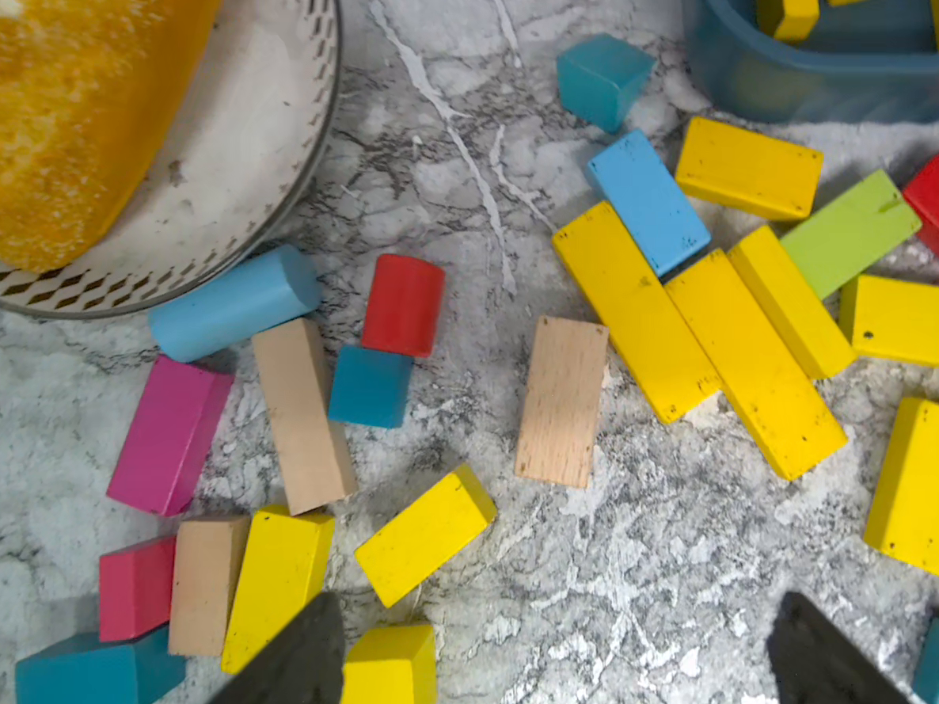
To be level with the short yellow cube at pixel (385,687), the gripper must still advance 54 mm.
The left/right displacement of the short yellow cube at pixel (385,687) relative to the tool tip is 60 mm left.
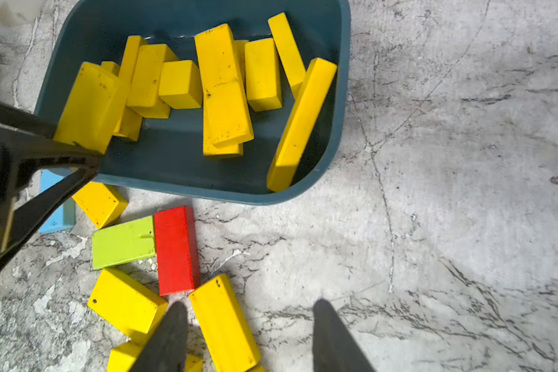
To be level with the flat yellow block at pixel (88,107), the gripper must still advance 106 mm.
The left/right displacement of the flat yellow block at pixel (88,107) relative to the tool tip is 94 mm left.
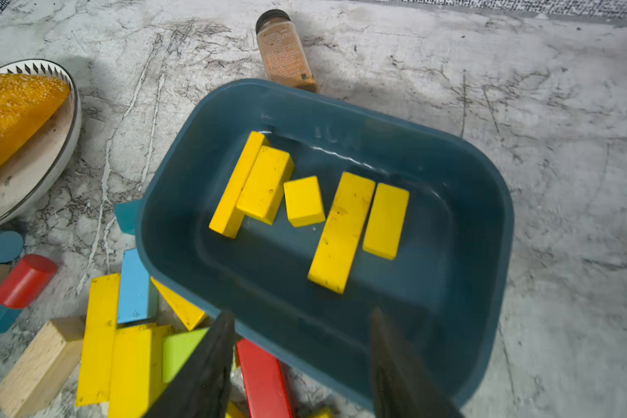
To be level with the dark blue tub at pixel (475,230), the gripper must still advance 98 mm.
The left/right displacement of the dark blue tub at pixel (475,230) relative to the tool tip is 122 mm right.
